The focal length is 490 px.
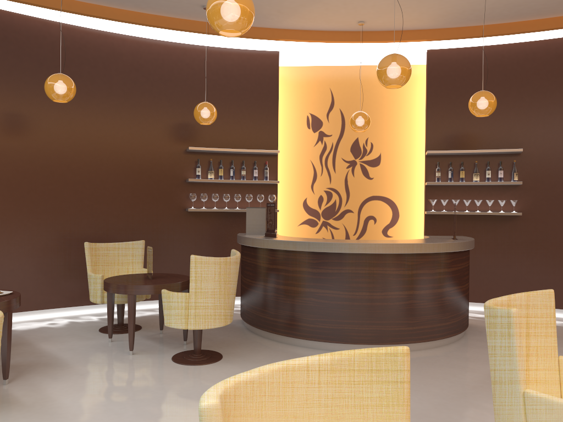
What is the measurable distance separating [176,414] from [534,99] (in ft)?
20.3

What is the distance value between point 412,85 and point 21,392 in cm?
683

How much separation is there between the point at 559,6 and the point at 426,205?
3025 millimetres

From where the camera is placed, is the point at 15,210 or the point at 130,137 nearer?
the point at 15,210

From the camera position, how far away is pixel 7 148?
234 inches

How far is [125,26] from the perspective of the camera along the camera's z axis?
6.61 meters

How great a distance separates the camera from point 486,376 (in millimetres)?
4218

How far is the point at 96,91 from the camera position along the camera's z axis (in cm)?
654

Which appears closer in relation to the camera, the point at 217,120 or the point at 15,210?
the point at 15,210

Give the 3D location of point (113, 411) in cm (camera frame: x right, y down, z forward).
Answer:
(-117, 140, 340)

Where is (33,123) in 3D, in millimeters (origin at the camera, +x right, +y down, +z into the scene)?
(-3113, -1095, 6129)

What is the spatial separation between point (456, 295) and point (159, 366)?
10.3ft

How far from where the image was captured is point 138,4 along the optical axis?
20.3 feet

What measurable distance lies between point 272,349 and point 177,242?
271cm

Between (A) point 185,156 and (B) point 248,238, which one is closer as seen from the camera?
(B) point 248,238

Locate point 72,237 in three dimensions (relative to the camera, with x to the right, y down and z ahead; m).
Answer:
(-2.74, 0.34, 6.41)

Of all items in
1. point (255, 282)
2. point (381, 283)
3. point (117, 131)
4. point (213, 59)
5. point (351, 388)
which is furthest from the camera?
point (213, 59)

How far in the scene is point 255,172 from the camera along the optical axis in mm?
7163

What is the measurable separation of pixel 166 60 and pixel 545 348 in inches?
239

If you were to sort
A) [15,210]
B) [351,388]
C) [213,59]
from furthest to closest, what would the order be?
[213,59] → [15,210] → [351,388]

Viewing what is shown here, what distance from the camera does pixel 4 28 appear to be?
592 centimetres

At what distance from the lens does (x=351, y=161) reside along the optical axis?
26.4 feet

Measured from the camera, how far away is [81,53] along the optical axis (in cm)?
644
